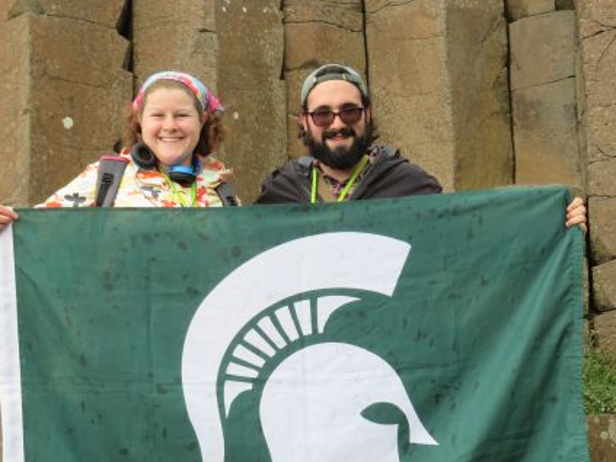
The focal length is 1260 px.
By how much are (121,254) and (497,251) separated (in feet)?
4.39

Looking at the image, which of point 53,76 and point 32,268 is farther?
point 53,76

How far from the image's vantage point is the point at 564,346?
4.48 meters

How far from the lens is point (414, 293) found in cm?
447

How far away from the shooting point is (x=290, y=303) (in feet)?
14.5

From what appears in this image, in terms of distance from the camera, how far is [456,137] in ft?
25.0

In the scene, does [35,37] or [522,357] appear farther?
[35,37]

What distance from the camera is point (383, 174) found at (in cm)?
473

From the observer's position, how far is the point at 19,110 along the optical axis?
672 cm

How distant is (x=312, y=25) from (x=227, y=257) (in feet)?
11.4

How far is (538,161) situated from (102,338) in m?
4.06

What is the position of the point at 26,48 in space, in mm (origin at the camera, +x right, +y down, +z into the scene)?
(-1485, -960, 6747)

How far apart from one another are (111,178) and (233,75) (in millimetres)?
2604

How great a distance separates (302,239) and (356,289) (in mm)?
258

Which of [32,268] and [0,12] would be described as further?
[0,12]

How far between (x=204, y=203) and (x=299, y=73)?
298 cm

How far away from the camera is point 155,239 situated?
4482 mm

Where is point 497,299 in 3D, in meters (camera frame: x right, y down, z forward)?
(0.67, 0.24, 4.50)

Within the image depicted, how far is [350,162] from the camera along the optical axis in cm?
473

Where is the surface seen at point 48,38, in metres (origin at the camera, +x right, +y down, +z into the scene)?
(-1.38, -1.02, 6.81)

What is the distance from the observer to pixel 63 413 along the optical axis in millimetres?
4354
